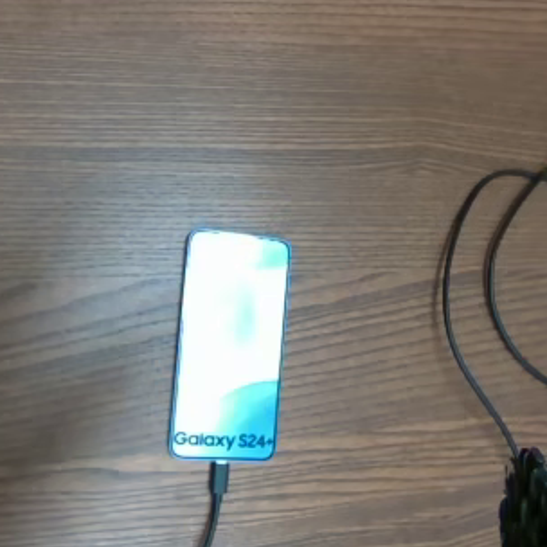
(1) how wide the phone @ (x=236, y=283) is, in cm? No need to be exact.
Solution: Something like 7 cm.
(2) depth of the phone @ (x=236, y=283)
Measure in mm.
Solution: The phone @ (x=236, y=283) sits about 416 mm away.
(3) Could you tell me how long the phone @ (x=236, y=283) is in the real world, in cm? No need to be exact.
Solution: It's about 16 cm long.
